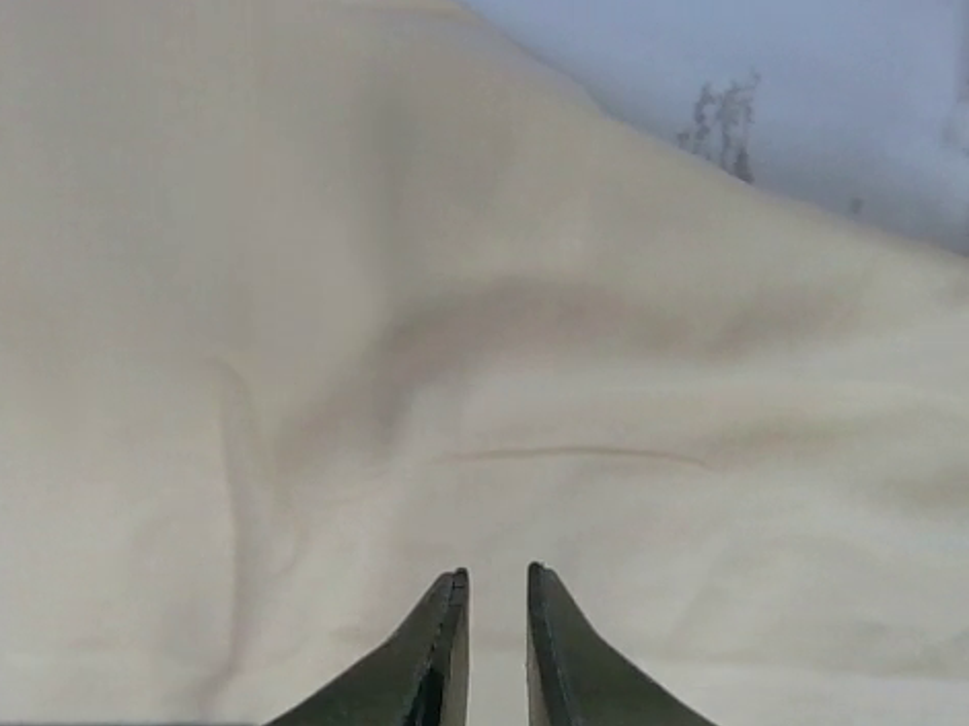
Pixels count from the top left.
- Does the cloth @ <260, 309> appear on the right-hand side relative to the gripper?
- no
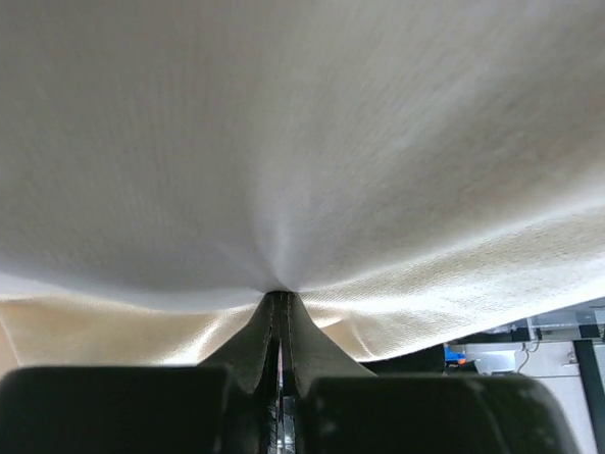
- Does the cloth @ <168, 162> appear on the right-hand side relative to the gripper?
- no
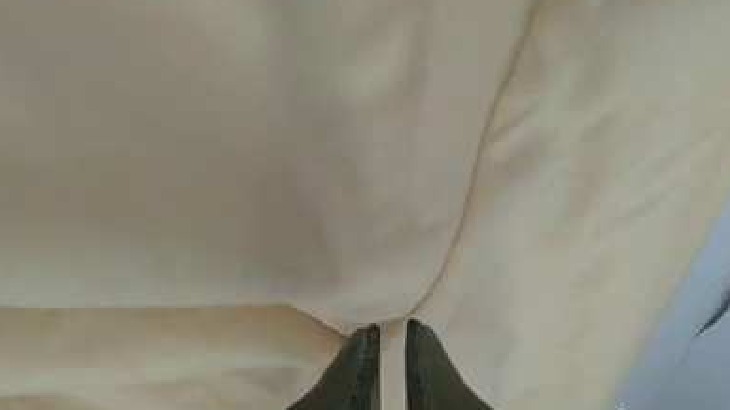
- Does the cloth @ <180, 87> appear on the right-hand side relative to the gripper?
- no
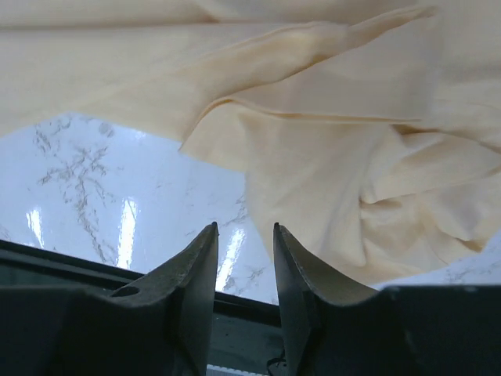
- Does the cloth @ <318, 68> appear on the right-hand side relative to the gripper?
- yes
